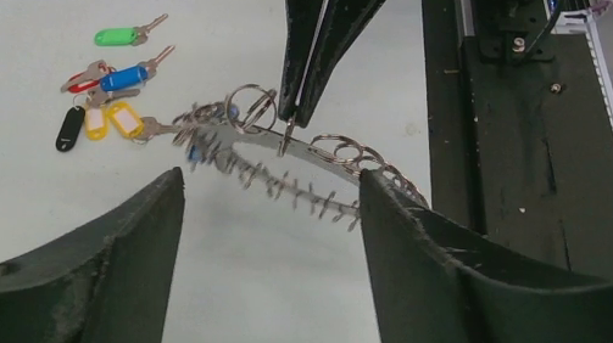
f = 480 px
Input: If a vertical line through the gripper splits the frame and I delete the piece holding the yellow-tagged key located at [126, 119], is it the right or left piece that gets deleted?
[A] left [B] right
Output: A
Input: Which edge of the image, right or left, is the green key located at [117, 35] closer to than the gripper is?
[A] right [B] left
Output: B
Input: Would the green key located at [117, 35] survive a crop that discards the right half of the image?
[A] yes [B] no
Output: A
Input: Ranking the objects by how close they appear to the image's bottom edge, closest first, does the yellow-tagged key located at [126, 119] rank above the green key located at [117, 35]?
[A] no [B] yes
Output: B
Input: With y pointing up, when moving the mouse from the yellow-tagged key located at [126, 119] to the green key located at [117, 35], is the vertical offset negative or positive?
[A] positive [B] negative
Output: A
